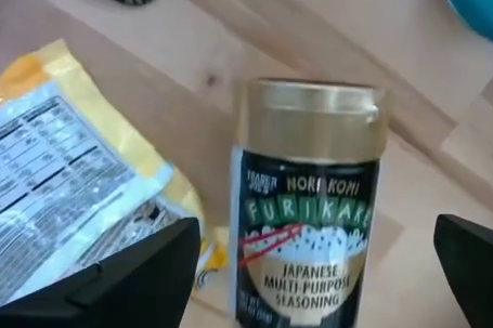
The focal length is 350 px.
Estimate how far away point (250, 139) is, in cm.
12.4
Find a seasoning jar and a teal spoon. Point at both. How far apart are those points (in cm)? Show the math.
Seasoning jar: pixel (306, 243), depth ~ 12.3 cm
Teal spoon: pixel (491, 9), depth ~ 13.8 cm
Offset in the image plane ~ 11.6 cm
Depth offset = 13.8 - 12.3 = 1.5 cm
Distance = sqrt(offset in the image plane**2 + depth offset**2) = sqrt(11.6**2 + 1.5**2) = 11.7 cm
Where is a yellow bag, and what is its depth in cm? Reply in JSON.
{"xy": [55, 209], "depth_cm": 13.6}
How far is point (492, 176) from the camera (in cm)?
18.6
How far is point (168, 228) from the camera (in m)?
0.095
